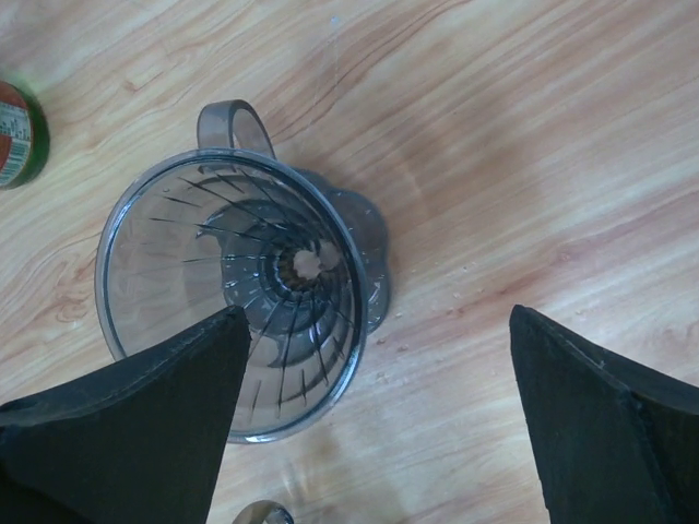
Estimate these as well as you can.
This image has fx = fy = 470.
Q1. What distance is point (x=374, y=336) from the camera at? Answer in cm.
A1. 23.9 cm

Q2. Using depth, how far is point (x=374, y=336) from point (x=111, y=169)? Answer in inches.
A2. 6.8 in

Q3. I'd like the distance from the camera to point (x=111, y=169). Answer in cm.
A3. 27.0 cm

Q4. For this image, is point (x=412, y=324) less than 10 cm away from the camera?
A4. No

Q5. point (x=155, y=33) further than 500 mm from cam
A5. No

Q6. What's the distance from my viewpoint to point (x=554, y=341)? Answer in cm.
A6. 10.7 cm

